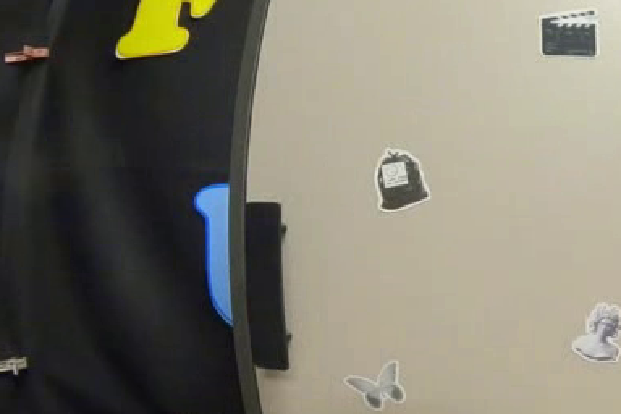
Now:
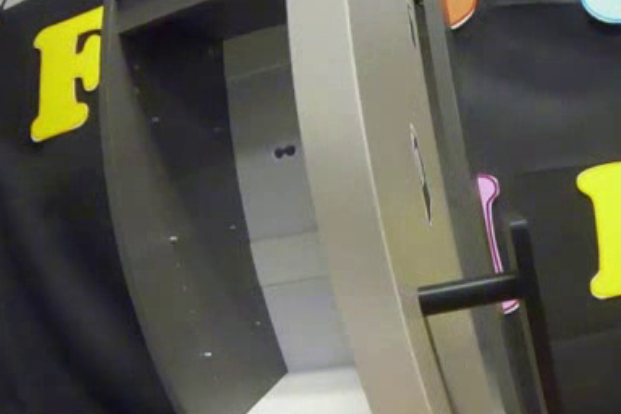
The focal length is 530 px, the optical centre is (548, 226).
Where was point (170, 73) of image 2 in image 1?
hidden
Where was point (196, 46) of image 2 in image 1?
out of view
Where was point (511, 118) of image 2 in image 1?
out of view
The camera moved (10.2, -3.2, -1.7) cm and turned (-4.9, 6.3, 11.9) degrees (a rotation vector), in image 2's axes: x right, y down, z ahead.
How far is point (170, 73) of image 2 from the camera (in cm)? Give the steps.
In image 1: hidden, so can't triangulate
Depth by eye ≈ 53.3 cm
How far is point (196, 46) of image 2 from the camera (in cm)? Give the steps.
In image 1: out of view, so can't triangulate
Depth by eye ≈ 60.2 cm
